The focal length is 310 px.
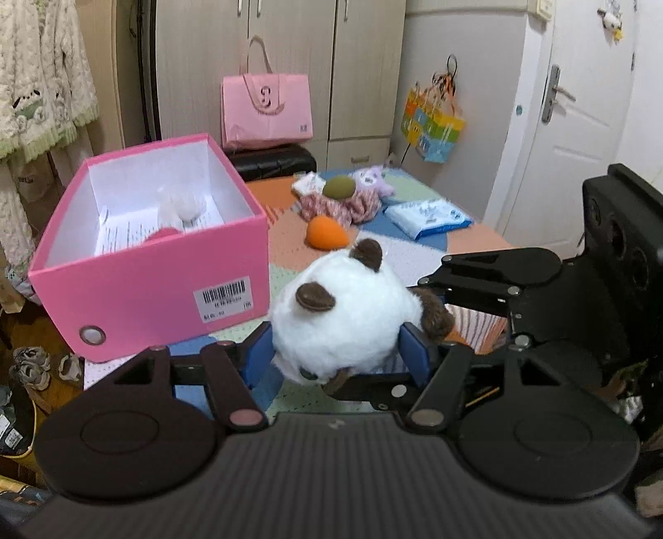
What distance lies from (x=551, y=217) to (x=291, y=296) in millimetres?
1407

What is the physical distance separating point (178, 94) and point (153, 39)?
0.968ft

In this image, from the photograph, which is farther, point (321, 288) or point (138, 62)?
point (138, 62)

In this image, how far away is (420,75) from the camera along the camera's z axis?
1.137m

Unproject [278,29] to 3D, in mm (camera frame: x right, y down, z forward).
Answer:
(-208, -833, 903)

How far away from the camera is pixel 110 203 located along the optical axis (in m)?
0.383

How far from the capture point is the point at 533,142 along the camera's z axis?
870 millimetres

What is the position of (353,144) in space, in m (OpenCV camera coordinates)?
(0.087, -0.509, 1.358)

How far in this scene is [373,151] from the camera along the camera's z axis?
1.430m

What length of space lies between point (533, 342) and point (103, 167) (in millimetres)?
524

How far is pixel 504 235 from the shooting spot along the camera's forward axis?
1099 millimetres

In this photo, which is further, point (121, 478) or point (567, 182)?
point (567, 182)

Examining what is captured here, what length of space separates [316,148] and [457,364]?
4.267 ft

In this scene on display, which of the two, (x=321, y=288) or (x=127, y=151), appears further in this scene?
(x=127, y=151)

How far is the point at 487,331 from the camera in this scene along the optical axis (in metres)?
0.288

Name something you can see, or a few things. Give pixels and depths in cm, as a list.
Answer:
- floral scrunchie (352, 207): 42.2 cm
- green sponge (339, 187): 42.0 cm
- orange sponge (325, 232): 36.9 cm
- open pink box (158, 249): 19.2 cm
- table (290, 216): 44.9 cm
- pink bag (265, 108): 96.9 cm

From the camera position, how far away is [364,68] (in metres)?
1.148

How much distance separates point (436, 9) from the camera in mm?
922
